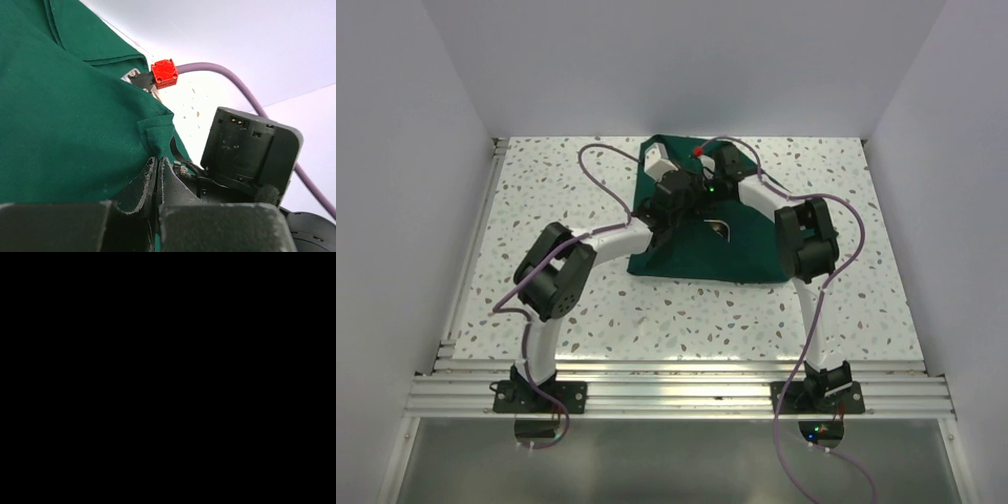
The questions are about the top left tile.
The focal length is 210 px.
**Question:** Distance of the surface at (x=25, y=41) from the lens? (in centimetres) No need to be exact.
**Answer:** 19 cm.

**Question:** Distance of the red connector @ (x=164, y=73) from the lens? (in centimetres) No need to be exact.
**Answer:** 16 cm.

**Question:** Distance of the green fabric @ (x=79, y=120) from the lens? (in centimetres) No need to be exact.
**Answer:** 16 cm.

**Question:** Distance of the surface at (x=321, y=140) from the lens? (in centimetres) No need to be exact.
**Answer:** 54 cm.

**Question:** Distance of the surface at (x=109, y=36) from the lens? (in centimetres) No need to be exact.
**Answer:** 34 cm.

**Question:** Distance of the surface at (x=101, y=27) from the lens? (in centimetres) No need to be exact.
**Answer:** 33 cm.

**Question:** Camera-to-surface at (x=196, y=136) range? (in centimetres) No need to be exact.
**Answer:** 50 cm.

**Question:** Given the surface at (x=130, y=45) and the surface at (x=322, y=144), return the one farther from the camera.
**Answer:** The surface at (x=322, y=144).

